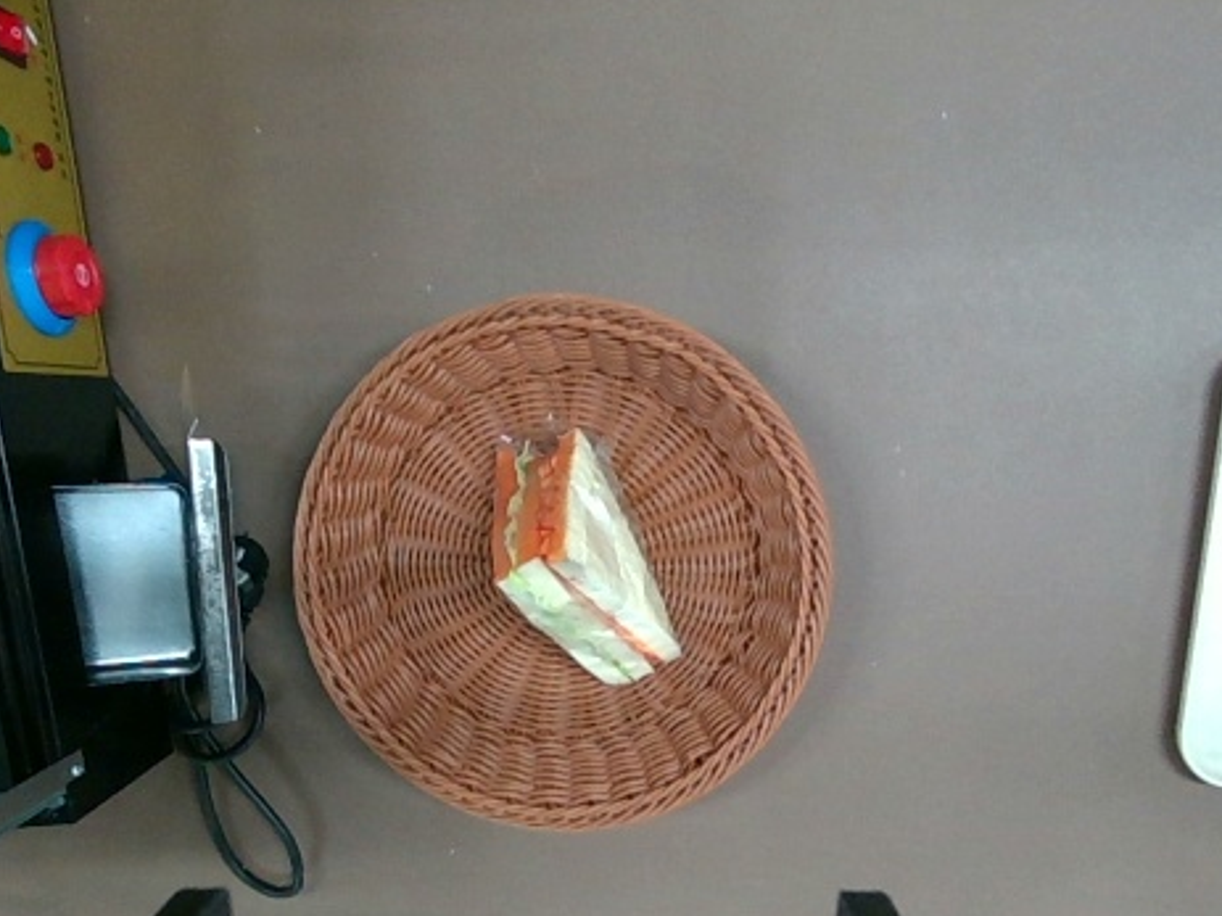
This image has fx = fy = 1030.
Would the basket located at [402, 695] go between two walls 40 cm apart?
Yes
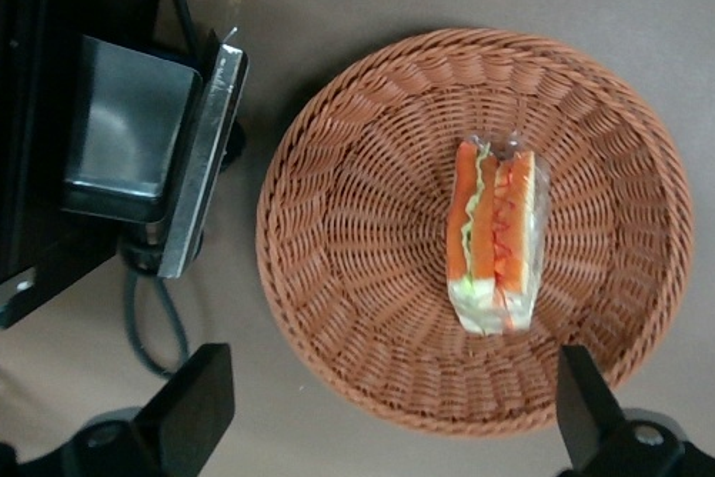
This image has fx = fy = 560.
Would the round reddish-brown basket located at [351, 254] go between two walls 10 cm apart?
No
